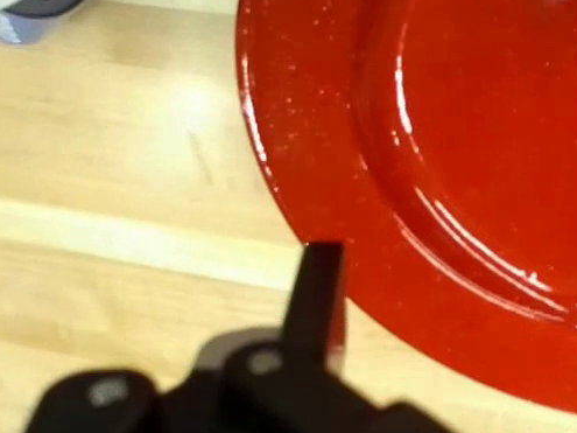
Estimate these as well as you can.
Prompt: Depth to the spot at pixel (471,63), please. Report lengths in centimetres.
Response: 26.5 centimetres.

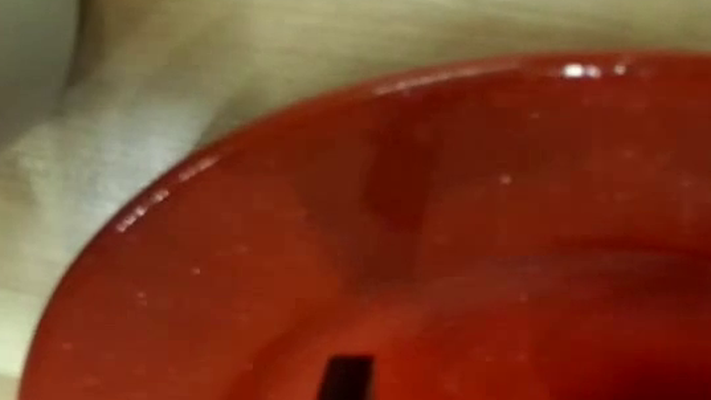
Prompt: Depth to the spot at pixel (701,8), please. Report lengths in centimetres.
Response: 13.8 centimetres.

